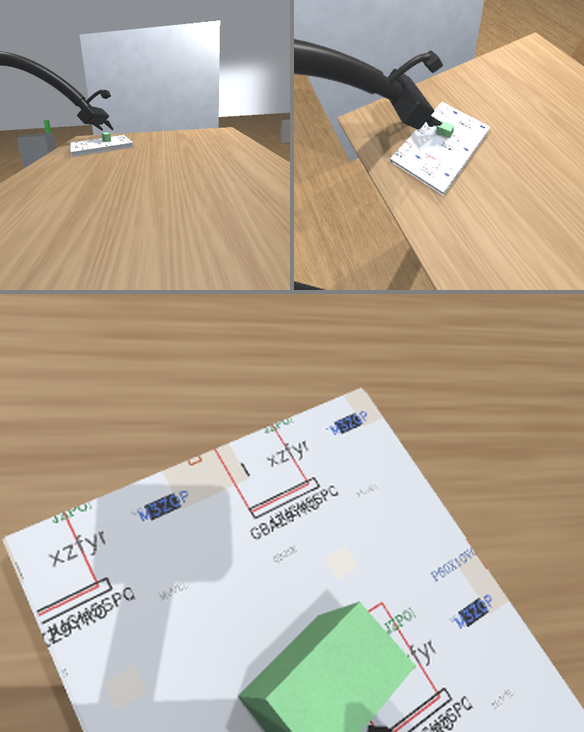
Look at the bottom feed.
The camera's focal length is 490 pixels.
1. how far do I still have to push forward to be even with the block at pixel (x=326, y=685)
1.5 cm
2. need to line the fingers up with the block at pixel (x=326, y=685), which way, left or right?
right
